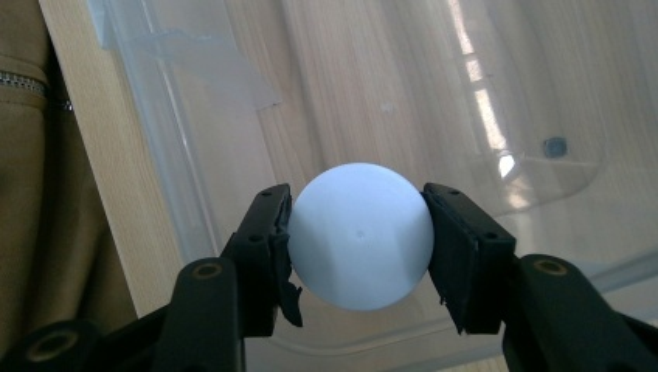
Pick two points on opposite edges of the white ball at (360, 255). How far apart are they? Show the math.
True size ≈ 3.8 cm
Edges: (360, 163), (360, 309)
Apparent size = 309 - 163 = 146 px
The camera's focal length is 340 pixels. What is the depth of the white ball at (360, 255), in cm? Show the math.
Distance = focal length · true size / apparent size = 340 · 3.8 / 146 = 8.8 cm
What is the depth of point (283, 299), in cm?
7.9
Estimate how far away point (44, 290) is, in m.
0.204
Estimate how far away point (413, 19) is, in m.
0.176
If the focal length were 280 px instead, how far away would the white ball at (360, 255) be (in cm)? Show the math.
Distance = focal length · true size / apparent size = 280 · 3.8 / 146 = 7.3 cm
